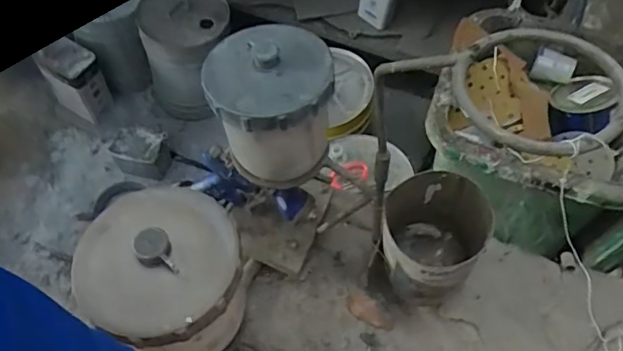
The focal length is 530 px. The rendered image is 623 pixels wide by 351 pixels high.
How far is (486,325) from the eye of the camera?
61.0 cm

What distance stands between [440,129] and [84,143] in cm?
135.3

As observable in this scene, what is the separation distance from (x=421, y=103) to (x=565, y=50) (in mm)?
843

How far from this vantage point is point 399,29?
1.647 metres

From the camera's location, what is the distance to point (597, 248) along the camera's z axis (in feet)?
3.687

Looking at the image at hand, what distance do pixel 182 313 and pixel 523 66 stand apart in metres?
1.056

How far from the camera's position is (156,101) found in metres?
1.878

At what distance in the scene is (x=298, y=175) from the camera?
472mm

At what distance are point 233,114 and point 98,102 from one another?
1.616m

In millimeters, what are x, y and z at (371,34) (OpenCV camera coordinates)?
(197, -464, 1748)

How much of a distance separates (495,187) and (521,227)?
13.5 cm

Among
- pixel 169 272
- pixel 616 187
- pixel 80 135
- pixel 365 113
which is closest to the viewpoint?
pixel 169 272

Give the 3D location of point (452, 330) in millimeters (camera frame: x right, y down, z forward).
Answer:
(162, 177, 608)

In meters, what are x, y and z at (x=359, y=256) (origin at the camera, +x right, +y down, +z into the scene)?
(0.059, 0.099, 0.651)

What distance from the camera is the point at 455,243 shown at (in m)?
0.655

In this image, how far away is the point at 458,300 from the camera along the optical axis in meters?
0.622

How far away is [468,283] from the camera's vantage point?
2.054 feet

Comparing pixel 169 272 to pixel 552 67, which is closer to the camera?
pixel 169 272

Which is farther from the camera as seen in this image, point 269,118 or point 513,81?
point 513,81

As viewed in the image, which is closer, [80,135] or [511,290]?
[511,290]

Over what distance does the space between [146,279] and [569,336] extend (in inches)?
19.45

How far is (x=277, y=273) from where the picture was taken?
25.19 inches

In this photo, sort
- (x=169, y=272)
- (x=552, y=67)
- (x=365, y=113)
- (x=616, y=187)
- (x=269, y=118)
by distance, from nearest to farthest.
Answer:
(x=169, y=272) → (x=269, y=118) → (x=616, y=187) → (x=552, y=67) → (x=365, y=113)
